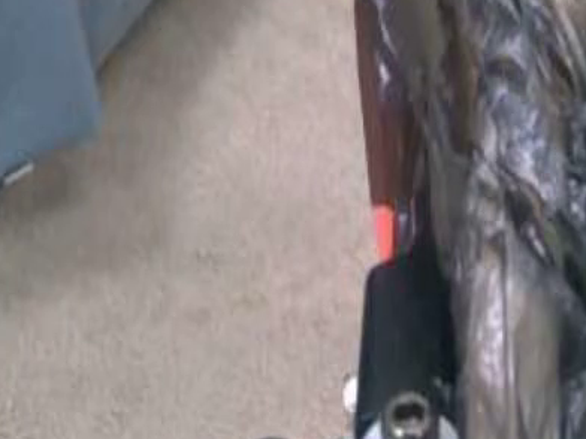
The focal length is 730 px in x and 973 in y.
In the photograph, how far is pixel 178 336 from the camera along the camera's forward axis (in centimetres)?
53.1

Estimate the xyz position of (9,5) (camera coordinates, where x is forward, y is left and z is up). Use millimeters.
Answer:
(318, 113, 66)

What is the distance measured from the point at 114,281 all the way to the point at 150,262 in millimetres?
27

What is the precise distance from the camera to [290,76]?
25.91 inches

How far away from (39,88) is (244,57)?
329mm

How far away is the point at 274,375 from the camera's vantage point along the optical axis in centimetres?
52.6

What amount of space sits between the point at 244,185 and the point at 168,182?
58 millimetres

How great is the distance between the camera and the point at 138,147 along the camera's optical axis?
60.3cm

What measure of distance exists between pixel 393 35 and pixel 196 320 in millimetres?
414

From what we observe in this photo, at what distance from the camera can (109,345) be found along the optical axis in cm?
52.1

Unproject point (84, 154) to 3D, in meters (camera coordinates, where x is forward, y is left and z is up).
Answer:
(0.591, 0.156, 0.038)

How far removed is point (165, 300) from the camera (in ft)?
1.778

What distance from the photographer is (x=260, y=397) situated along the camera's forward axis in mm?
516

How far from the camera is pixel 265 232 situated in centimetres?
58.2

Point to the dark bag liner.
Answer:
(503, 164)
